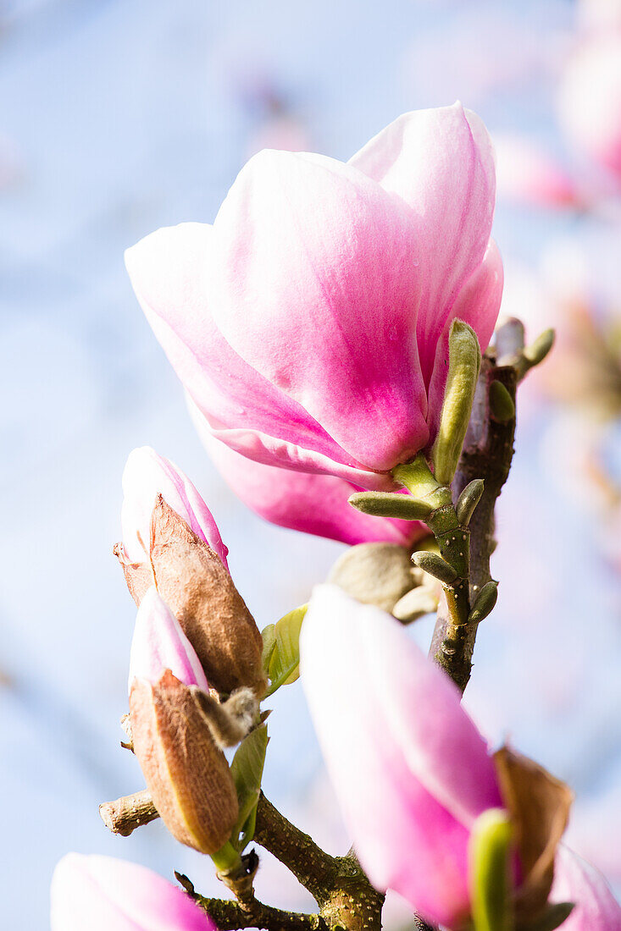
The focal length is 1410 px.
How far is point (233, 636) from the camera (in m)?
0.284
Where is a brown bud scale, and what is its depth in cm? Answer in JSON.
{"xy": [182, 764], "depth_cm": 26.4}
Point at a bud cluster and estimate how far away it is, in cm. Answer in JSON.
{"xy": [185, 652], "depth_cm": 27.5}
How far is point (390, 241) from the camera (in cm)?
28.4
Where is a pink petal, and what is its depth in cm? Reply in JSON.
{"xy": [325, 299], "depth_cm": 28.5}
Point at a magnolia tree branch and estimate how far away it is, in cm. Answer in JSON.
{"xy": [494, 475], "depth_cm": 35.8}
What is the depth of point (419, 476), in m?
0.297
